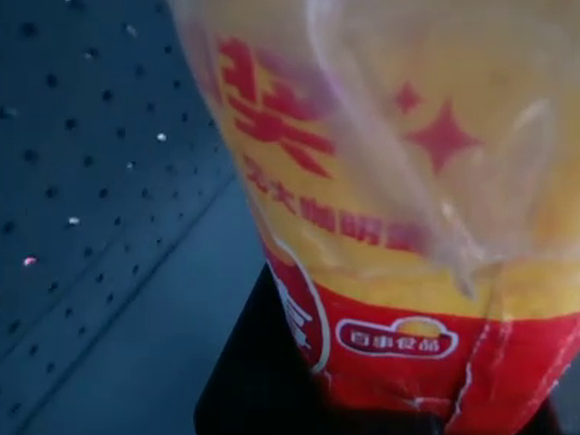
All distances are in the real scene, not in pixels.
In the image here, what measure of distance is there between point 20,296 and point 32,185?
0.192ft

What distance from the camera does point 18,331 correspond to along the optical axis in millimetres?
279

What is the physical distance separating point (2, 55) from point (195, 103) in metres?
0.131

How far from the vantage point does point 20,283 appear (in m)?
0.270

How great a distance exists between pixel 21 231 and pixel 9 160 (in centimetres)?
3.7

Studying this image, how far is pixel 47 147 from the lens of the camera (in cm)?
25.5

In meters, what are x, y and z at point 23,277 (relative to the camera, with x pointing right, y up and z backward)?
(-0.130, -0.029, -0.269)

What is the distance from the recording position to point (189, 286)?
1.184ft

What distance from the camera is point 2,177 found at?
0.789 feet

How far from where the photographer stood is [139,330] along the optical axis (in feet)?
1.119

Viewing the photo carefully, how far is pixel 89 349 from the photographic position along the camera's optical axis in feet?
1.090

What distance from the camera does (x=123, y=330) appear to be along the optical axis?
341 mm

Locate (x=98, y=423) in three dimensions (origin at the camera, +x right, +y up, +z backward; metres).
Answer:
(-0.106, -0.116, -0.303)

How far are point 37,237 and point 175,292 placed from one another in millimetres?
109

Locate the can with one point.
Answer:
(487, 228)
